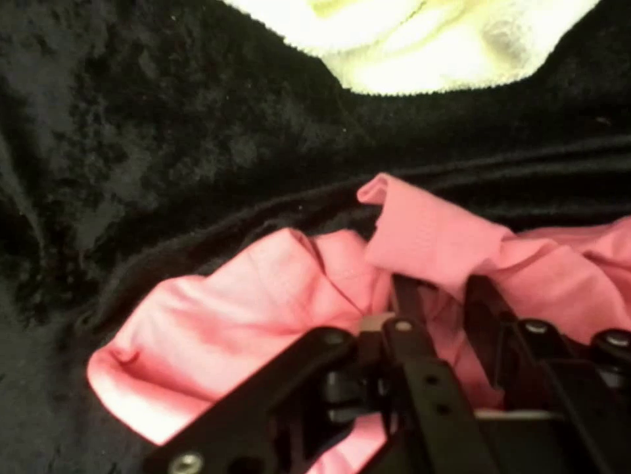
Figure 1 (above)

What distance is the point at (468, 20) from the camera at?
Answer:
Roughly 155 mm.
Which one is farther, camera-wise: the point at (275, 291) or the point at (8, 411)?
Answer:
The point at (8, 411).
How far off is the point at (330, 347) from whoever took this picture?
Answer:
Roughly 118 mm.
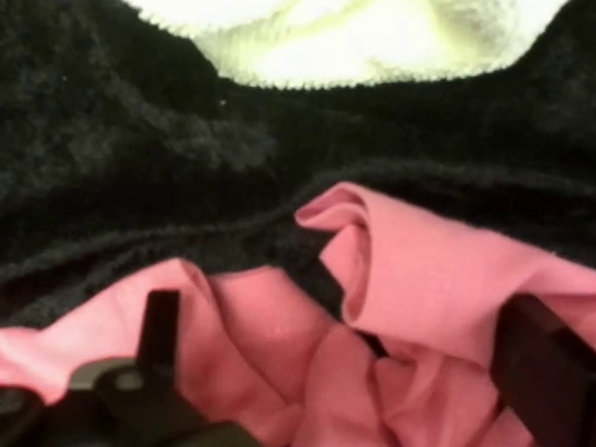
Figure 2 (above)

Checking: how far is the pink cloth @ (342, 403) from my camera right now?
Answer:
Roughly 174 mm.
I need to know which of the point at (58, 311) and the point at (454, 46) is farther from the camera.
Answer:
The point at (58, 311).
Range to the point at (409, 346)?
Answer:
Roughly 180 mm.
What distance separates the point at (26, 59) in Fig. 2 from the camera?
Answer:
Roughly 188 mm.
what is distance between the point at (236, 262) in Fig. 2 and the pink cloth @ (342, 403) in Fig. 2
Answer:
Roughly 44 mm.
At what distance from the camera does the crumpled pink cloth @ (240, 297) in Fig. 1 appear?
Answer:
Roughly 175 mm.
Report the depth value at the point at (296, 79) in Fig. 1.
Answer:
Roughly 189 mm.
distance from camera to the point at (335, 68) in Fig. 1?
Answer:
Roughly 169 mm.
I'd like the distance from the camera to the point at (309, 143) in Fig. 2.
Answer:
Roughly 188 mm.
